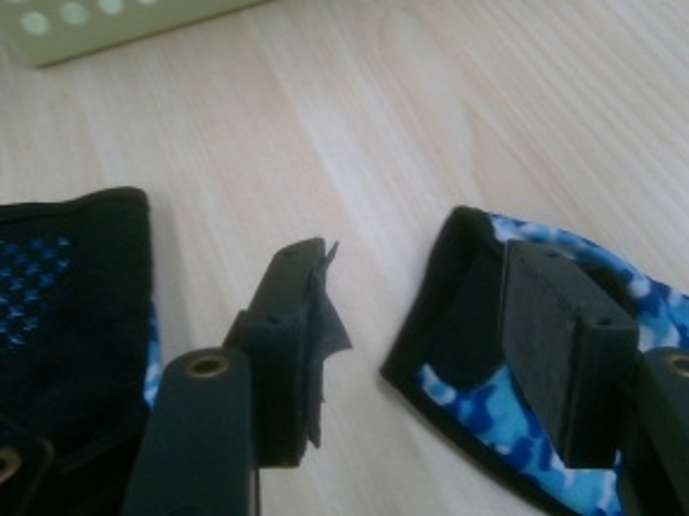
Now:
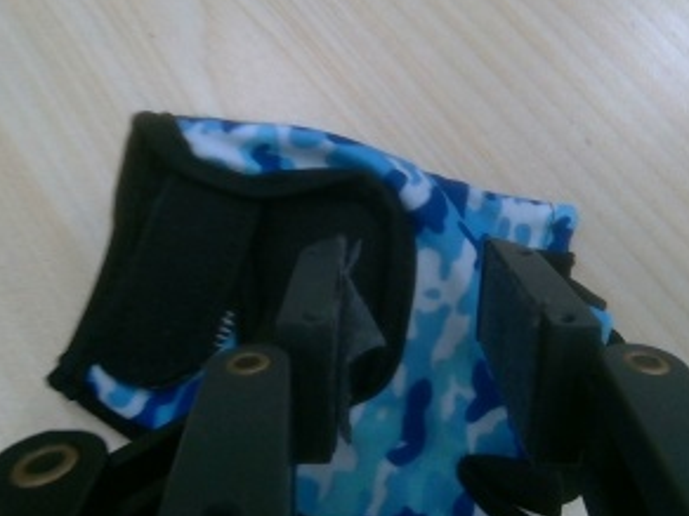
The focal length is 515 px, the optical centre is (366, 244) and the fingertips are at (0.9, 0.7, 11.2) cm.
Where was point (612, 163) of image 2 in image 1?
out of view
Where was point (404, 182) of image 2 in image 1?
[631, 278]
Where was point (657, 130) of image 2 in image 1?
out of view
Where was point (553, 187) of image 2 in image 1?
out of view
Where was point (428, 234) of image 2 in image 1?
[646, 316]
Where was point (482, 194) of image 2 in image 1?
[680, 295]
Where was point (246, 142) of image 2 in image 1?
[528, 235]
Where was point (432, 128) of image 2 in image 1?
[637, 242]
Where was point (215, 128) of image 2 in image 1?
[509, 223]
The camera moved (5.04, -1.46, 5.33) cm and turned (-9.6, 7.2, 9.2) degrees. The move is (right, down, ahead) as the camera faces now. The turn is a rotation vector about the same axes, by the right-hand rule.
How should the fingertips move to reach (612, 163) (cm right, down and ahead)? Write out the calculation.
In image 1: out of view, so can't triangulate
Depth ~ 15.0 cm
Right of the camera = (x - centre x) * depth / focal length = (612 - 366) * 15.0 / 515 = 7.2 cm
Down from the camera = (y - centre y) * depth / focal length = (163 - 244) * 15.0 / 515 = -2.4 cm
Offset = (right, down, depth) - fingertips = (7.2, -2.4, 15.0) - (0.9, 0.7, 11.2) = (6.3, -3.1, 3.8) cm
Between the fingers? no
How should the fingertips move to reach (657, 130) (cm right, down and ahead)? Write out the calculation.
In image 1: out of view, so can't triangulate
Depth ~ 15.6 cm
Right of the camera = (x - centre x) * depth / focal length = (657 - 366) * 15.6 / 515 = 8.8 cm
Down from the camera = (y - centre y) * depth / focal length = (130 - 244) * 15.6 / 515 = -3.5 cm
Offset = (right, down, depth) - fingertips = (8.8, -3.5, 15.6) - (0.9, 0.7, 11.2) = (7.9, -4.2, 4.4) cm
Between the fingers? no
